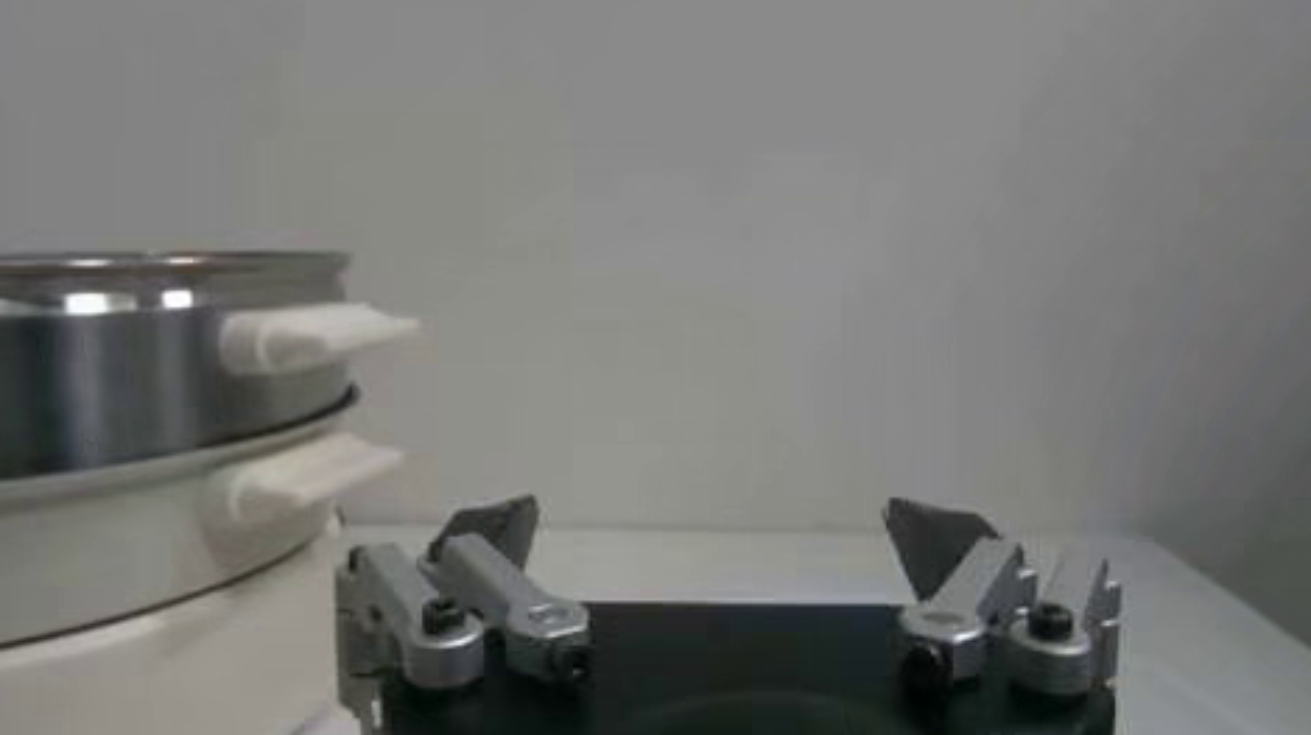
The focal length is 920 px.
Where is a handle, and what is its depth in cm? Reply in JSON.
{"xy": [286, 339], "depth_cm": 34.9}
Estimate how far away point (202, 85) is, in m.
0.704
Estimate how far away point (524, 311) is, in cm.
69.5
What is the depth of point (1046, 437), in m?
0.684
